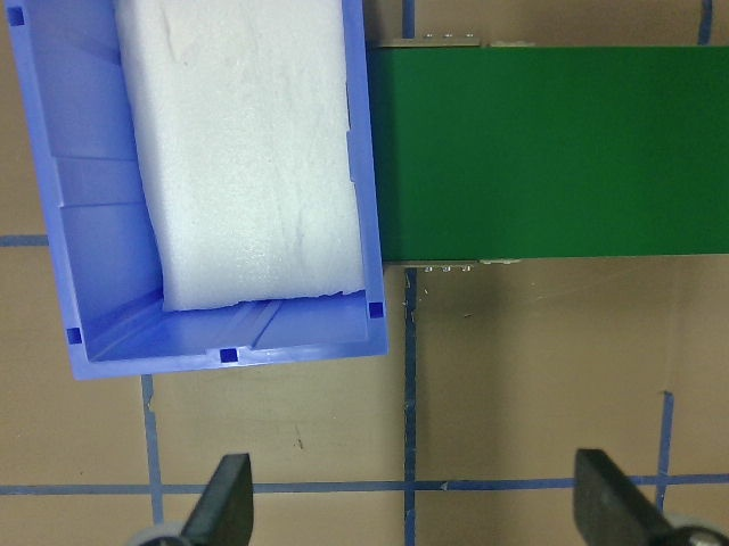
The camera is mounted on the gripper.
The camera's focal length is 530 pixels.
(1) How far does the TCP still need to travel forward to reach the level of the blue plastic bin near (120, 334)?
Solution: roughly 205 mm
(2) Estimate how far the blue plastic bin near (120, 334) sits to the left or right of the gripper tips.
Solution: left by 186 mm
